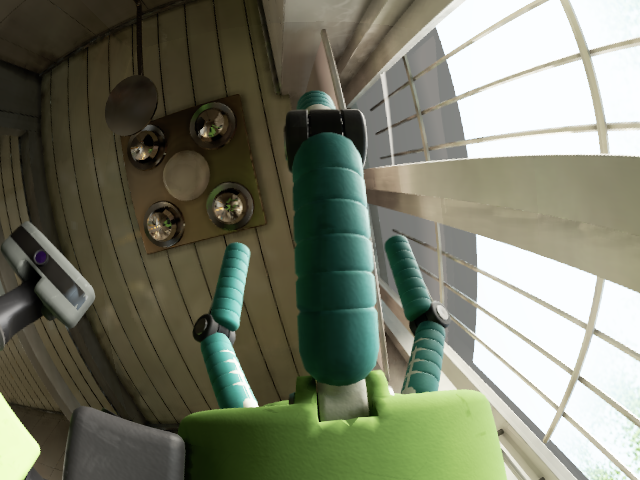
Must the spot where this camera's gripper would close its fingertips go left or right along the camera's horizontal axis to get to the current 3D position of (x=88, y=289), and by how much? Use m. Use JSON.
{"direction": "left", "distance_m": 0.318}

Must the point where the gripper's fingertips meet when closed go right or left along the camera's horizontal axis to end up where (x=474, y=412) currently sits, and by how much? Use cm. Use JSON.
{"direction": "right", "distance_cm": 2.9}

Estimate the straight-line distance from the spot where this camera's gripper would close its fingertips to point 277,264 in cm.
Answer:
96.2

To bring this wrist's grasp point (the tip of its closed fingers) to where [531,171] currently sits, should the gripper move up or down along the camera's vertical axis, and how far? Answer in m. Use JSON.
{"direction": "up", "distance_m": 0.057}

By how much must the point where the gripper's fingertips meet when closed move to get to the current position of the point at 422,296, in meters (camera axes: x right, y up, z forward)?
(0.048, -0.038, -0.011)

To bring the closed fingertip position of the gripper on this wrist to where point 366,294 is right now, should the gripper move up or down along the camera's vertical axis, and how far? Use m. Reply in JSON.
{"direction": "down", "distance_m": 0.020}

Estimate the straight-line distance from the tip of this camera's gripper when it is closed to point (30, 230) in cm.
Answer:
43.4

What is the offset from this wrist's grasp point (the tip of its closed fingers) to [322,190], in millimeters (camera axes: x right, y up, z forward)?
(2, -4, -85)

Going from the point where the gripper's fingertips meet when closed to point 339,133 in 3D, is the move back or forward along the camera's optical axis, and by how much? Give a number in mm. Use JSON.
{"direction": "back", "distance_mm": 80}

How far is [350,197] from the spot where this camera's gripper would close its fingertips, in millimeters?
85

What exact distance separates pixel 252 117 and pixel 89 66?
34.12 inches

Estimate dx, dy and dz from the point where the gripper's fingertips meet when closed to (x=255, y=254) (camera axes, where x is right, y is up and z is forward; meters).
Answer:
(-0.247, -0.068, 0.922)

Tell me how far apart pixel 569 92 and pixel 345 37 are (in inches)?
65.39

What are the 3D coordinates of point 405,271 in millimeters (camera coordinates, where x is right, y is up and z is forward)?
(42, -15, 131)

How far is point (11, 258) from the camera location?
0.210 metres

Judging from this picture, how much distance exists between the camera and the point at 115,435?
29 millimetres

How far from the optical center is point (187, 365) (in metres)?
1.113

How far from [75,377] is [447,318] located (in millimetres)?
1929

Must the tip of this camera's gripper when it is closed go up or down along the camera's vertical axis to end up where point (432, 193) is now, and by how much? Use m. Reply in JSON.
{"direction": "up", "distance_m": 0.067}

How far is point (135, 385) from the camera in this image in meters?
1.101
